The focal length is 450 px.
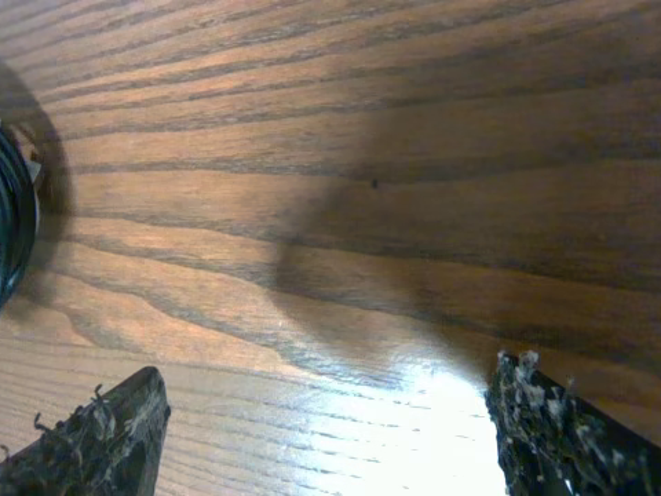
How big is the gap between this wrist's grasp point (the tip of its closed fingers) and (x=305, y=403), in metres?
0.030

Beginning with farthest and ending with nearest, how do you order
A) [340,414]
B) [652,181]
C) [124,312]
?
1. [124,312]
2. [340,414]
3. [652,181]

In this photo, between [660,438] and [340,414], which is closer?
[660,438]

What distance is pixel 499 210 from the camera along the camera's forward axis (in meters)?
0.097

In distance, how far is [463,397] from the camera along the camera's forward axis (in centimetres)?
10.4

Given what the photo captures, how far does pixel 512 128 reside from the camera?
0.094 metres

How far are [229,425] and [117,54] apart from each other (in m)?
0.122

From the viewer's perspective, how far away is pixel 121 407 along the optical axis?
0.275ft

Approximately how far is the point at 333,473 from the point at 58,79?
0.517 ft

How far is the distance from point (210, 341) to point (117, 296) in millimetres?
41

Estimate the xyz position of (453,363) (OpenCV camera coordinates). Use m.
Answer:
(0.028, 0.027, 0.104)

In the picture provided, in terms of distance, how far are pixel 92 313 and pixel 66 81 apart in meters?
0.082

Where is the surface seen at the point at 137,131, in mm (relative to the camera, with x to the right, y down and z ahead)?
(-61, -37, 139)

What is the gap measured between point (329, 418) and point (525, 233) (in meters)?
0.069

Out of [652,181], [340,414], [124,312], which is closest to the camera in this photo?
[652,181]

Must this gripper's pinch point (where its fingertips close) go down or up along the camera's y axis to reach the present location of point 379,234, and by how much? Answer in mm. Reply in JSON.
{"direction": "up", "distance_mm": 38}

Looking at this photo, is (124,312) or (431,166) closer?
(431,166)

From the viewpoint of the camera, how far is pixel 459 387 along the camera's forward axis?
0.104 m

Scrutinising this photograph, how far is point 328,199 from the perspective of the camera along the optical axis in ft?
0.372

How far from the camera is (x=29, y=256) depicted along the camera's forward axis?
170 millimetres

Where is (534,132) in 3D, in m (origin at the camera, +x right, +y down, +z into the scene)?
(0.042, -0.023, 0.092)

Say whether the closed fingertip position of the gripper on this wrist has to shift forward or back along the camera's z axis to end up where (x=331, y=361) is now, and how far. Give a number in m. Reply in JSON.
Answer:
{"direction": "forward", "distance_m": 0.023}

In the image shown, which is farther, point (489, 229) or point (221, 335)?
point (221, 335)

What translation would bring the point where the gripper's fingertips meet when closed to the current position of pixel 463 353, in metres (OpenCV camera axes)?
(0.033, -0.010, 0.008)

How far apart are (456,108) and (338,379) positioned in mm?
73

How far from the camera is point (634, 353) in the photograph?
0.089 m

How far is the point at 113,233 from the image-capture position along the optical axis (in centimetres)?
14.9
